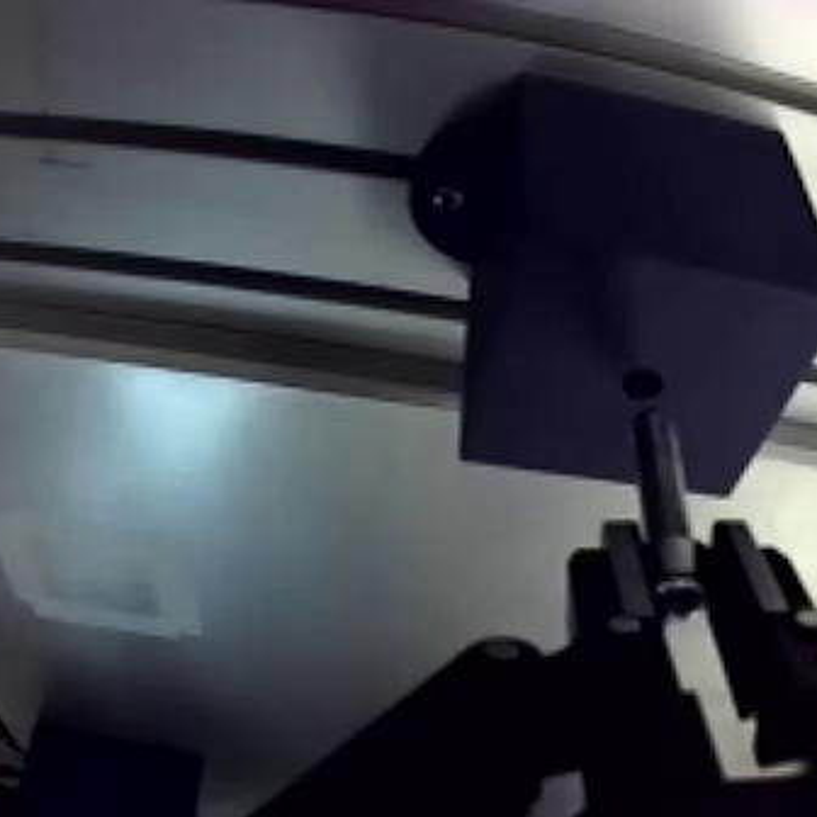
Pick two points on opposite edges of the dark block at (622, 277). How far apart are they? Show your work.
True size ~ 9.8 cm
Edge pixels: (595, 477), (647, 101)
Apparent size = sqrt((647 - 595)**2 + (477 - 101)**2) = 380 px
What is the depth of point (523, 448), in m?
0.233
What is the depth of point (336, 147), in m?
0.248
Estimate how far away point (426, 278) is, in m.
0.279
